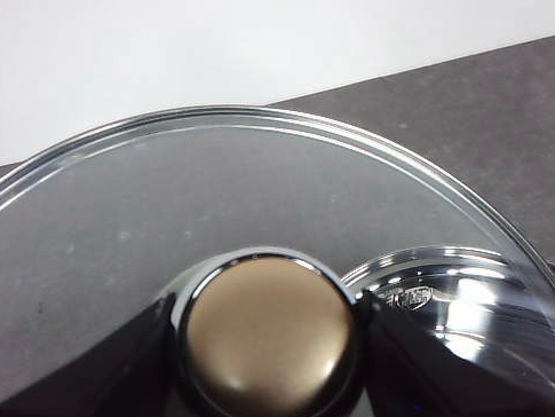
distant one of the knob at x=269, y=346, the surface at x=68, y=154	surface at x=68, y=154
the surface at x=33, y=251 rearward offset from the surface at x=328, y=346 (cm)	44.6
distance the surface at x=33, y=251 to the knob at x=269, y=346 (cm)	51.7
lens-to-surface at x=47, y=36 distance (cm)	66.5
the surface at x=54, y=42 camera range (cm)	67.4
